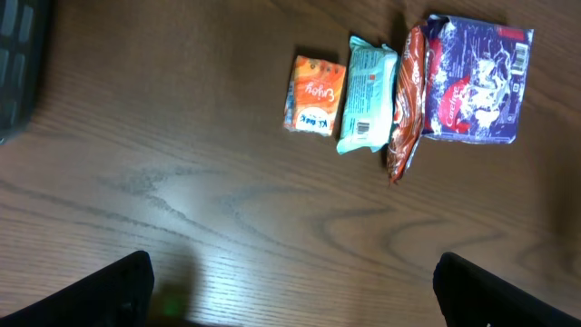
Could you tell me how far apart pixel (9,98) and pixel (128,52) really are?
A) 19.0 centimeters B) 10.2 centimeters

B)

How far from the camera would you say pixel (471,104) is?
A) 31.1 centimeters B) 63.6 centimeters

A)

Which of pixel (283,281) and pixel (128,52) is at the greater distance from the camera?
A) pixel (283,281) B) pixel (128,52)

A)

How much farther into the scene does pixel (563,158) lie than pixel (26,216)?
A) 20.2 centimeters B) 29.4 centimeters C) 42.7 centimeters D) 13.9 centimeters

D)

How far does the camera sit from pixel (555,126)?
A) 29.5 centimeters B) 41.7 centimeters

B)

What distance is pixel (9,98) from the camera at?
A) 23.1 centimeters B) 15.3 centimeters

A)

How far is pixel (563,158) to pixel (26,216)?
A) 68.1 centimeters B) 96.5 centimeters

A)

